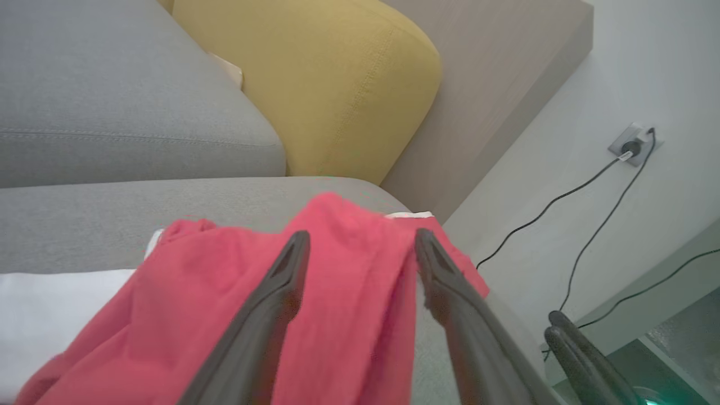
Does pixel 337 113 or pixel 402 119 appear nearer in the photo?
pixel 337 113

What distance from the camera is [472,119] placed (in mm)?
710

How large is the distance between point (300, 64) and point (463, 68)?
0.417 meters

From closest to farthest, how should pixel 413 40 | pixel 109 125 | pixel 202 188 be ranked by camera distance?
pixel 202 188 < pixel 109 125 < pixel 413 40

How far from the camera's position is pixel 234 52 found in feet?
2.631

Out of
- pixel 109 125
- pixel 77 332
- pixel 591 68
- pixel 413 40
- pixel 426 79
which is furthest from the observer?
pixel 591 68

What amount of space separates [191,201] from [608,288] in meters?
1.006

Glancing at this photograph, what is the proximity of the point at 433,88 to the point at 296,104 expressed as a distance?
34.5cm

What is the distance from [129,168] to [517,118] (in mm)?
844

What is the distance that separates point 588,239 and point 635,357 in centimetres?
31.4

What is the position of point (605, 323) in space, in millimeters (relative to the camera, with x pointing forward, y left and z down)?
(617, -574, 255)

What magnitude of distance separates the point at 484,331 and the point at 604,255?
3.082 feet

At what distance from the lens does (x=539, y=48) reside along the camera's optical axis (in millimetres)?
601

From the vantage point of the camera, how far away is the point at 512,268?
898 mm

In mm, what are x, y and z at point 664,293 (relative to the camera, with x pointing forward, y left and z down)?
(558, -658, 171)

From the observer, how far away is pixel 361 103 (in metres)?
0.580

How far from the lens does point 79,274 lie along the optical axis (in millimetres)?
186

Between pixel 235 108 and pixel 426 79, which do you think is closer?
pixel 235 108

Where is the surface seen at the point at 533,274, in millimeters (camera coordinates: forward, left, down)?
(860, -550, 188)

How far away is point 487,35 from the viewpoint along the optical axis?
0.664 meters

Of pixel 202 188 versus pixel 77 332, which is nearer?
pixel 77 332

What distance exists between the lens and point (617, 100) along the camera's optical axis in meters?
0.699

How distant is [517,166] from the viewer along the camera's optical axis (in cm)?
87.1
